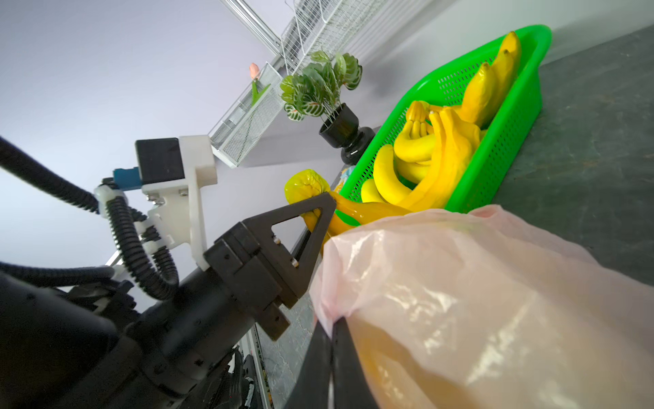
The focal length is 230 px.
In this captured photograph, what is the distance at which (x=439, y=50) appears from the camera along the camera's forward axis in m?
0.49

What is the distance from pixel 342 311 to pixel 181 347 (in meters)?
0.10

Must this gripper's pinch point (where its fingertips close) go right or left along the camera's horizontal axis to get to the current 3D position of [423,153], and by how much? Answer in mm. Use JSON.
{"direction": "right", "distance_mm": 138}

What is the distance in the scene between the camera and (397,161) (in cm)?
39.8

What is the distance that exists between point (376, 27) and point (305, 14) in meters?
0.19

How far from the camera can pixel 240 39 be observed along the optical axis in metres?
0.74

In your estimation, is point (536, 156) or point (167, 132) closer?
point (536, 156)

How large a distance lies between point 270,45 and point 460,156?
0.74 m

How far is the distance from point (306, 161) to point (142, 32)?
22.30 inches

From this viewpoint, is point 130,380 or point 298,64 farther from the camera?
point 298,64

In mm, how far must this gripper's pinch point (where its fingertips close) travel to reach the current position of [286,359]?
451

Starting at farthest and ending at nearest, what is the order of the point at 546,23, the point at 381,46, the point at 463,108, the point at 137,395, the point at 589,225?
the point at 381,46, the point at 546,23, the point at 463,108, the point at 589,225, the point at 137,395

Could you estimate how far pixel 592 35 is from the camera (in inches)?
13.20

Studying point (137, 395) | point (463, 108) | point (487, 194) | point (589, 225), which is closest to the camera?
point (137, 395)

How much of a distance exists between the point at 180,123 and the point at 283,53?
37.7cm

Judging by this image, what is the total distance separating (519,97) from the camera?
0.26 meters

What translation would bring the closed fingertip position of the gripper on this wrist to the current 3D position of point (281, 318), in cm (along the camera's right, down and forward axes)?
(-3.1, 1.9, 4.9)

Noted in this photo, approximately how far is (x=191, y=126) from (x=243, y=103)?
0.16 meters

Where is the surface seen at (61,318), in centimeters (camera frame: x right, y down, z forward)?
(-12.3, 5.1, 10.6)

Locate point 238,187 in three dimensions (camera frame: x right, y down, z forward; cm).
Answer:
(-28.6, -3.4, 73.0)

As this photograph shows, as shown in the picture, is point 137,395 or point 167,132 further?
point 167,132

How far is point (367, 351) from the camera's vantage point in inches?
3.40

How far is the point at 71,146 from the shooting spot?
1.881 ft

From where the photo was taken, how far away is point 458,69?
398 mm

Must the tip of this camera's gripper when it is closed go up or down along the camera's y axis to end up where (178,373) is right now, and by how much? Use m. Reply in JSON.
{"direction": "down", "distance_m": 0.038}

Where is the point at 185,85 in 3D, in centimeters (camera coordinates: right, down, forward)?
(-42.2, -31.1, 67.3)

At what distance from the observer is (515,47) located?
0.935ft
